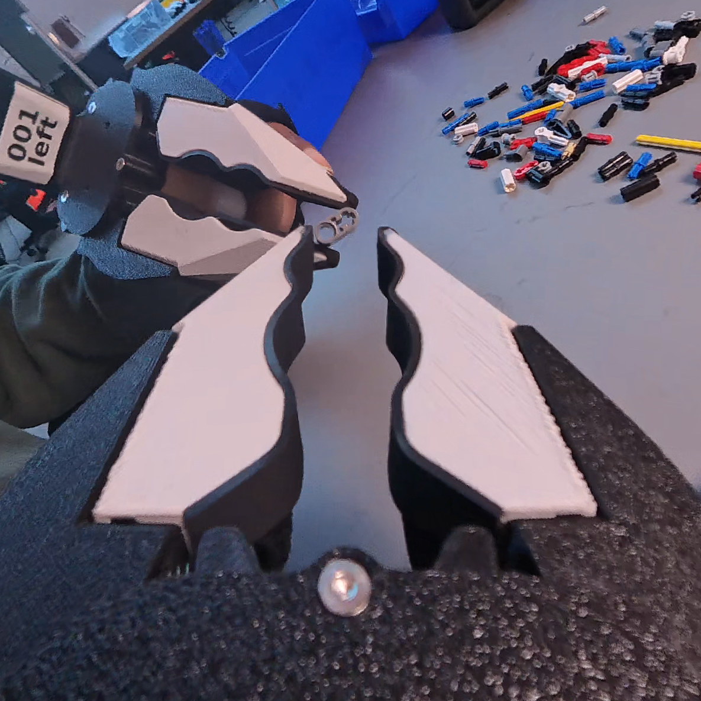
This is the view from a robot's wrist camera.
(1) Compute the depth of point [200, 426] in camera coordinates. (in millimetres) Answer in JSON.
Solution: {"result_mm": 77}
(2) Estimate how far from the lens point [549, 323] is. (in millimetres) Answer in JSON.
Solution: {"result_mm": 219}
(3) Point [200, 426] from point [221, 203], distance? (in millimetres) Answer in JSON.
Solution: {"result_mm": 167}
(4) Quick one: depth of point [483, 69]? (in millimetres) Answer in JSON.
Solution: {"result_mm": 388}
(5) What's the range from the camera to point [608, 674]? (in millimetres) Answer in JSON.
Solution: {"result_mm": 51}
(6) If you stretched a string from point [184, 187] straight to point [261, 523], how long would it be? (in millimetres) Answer in JSON.
Solution: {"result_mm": 181}
(7) Would you say point [261, 523] is behind point [184, 187], depth-wise, from the camera's view? Answer in JSON.
Solution: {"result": false}
